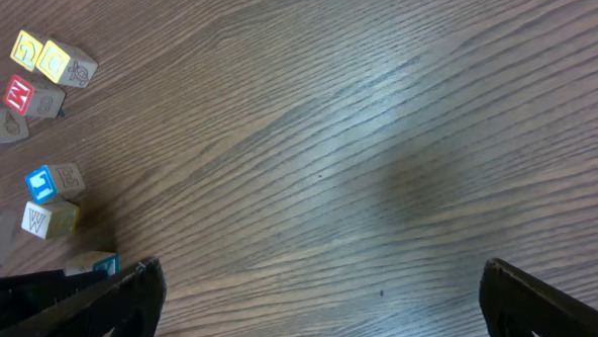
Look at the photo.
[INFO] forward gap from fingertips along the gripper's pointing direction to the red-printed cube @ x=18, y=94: 22.9 centimetres
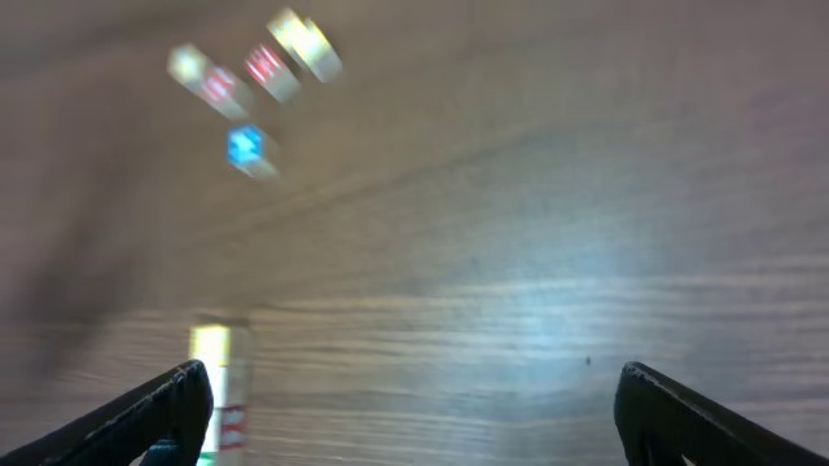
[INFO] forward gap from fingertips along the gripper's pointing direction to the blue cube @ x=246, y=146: 30.8 centimetres
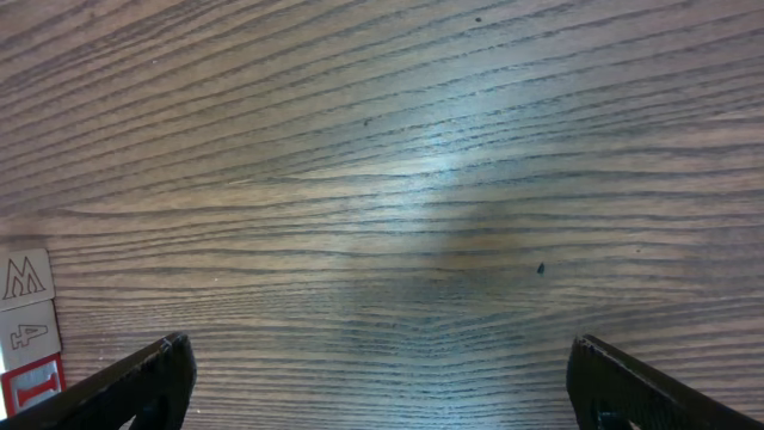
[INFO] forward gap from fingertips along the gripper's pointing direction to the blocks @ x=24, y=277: 10.5 centimetres
